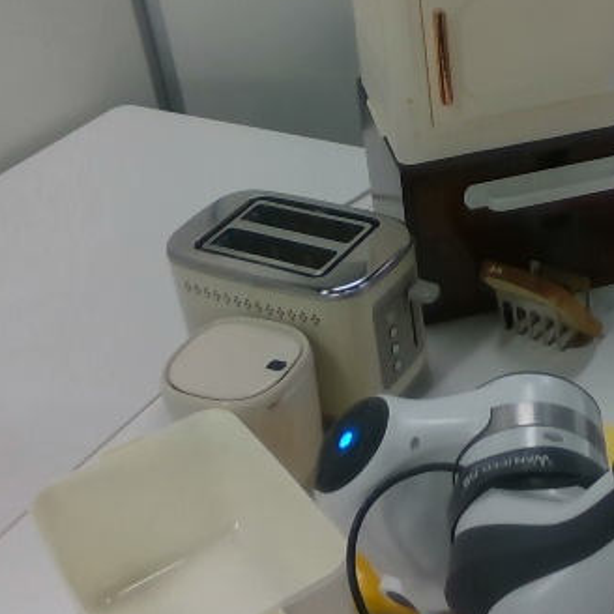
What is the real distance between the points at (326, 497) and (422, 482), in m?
0.058
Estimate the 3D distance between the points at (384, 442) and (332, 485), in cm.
4.2
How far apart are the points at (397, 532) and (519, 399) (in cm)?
10.9
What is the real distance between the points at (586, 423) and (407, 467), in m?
0.111
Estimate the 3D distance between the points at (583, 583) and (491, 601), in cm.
5.0
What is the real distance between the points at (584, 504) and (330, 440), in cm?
18.5
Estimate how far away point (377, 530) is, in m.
0.689
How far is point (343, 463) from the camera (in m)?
0.684
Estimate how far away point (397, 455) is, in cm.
67.7
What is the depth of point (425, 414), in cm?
69.1
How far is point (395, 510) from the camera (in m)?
0.682
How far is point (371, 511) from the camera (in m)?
0.681
